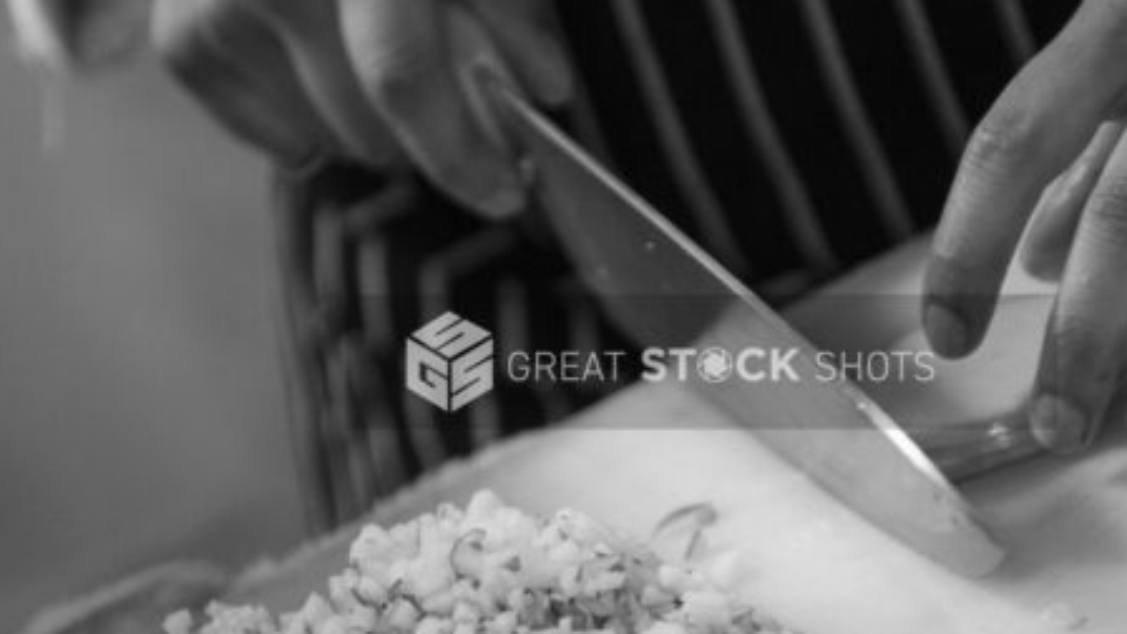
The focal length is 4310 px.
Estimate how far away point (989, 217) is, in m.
1.02
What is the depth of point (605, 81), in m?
1.24
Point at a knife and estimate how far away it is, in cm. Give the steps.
Location: (743, 323)
Edge pixels: (476, 86), (999, 559)
Span in the image = √((999 - 476)² + (559 - 86)²) = 705 px
True span ≈ 17.3 cm
Distance from the camera = focal length × true span / span in the image = 4310 × 17.3 / 705 = 105.8 cm
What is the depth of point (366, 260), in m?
1.27
